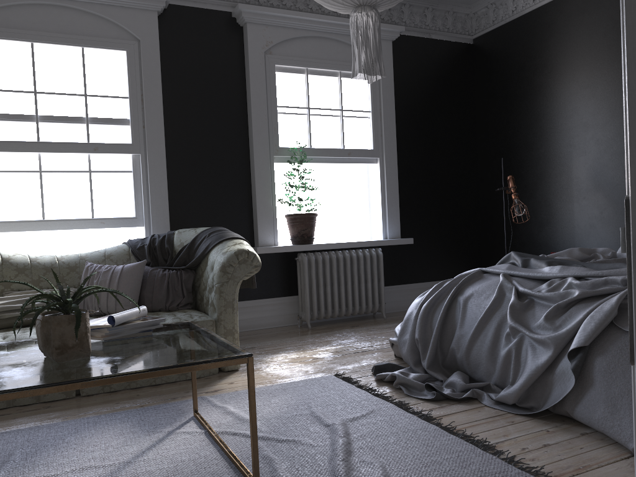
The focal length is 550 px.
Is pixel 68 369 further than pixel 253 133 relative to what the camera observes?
No

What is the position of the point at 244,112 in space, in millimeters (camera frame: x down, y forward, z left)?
(-1496, 6023, 805)

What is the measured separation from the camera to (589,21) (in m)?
5.82

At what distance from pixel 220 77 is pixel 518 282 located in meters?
3.88

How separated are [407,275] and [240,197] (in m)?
2.38

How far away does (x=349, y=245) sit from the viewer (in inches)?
247

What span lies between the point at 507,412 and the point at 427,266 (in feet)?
13.6

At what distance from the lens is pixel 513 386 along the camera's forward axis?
3059 millimetres

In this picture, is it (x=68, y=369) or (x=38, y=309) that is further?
(x=38, y=309)

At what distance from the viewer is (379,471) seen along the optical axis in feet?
7.66

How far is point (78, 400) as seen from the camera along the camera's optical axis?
3683 mm

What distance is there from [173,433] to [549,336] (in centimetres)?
207

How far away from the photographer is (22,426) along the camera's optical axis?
10.5ft

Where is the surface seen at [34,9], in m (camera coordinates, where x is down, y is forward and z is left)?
(-2.20, 5.05, 2.60)

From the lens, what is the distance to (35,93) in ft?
16.6

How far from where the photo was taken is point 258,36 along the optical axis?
234 inches

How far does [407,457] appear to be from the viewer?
249 cm

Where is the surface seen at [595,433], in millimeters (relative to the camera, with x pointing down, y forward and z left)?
(895, 2682, -1354)

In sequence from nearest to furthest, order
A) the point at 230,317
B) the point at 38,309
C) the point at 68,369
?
the point at 68,369
the point at 38,309
the point at 230,317

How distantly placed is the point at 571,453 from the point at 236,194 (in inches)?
171

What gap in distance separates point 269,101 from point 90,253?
8.23 feet

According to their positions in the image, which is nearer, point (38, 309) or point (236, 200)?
point (38, 309)

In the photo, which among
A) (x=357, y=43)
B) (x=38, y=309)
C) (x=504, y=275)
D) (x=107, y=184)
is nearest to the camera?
(x=38, y=309)
